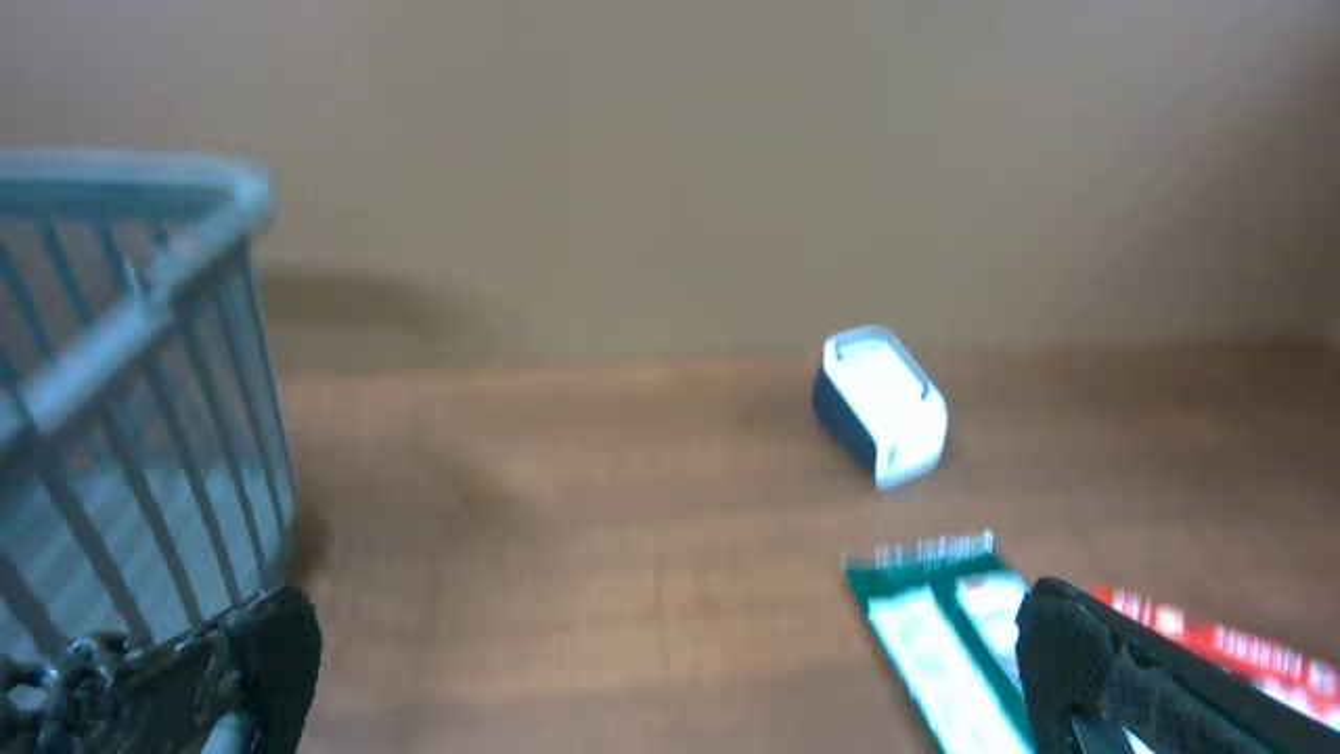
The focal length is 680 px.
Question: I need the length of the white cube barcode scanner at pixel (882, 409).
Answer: 15.4 centimeters.

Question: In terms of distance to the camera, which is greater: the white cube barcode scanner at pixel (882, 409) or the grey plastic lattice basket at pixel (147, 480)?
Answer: The white cube barcode scanner.

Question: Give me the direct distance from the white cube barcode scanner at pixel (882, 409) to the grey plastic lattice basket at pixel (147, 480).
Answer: 52.6 centimeters.

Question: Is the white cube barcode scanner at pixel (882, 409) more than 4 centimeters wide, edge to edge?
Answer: Yes.

